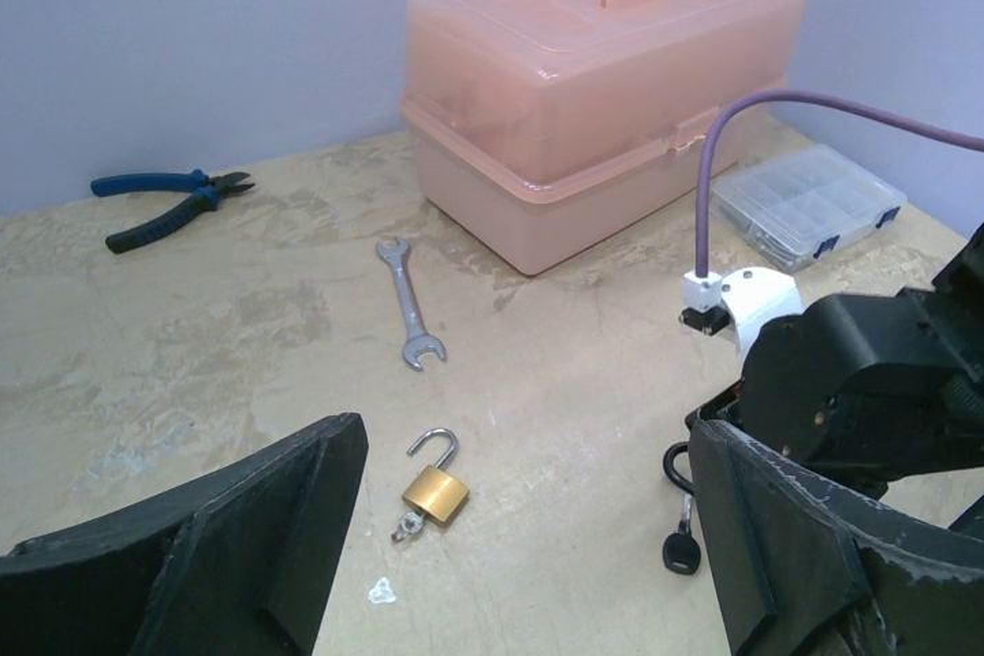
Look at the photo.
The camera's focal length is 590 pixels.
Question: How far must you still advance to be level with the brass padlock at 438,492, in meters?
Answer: 0.109

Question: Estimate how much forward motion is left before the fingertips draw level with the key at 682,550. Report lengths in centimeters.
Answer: 7.8

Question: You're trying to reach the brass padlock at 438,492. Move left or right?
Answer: left

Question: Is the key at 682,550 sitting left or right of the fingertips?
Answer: right

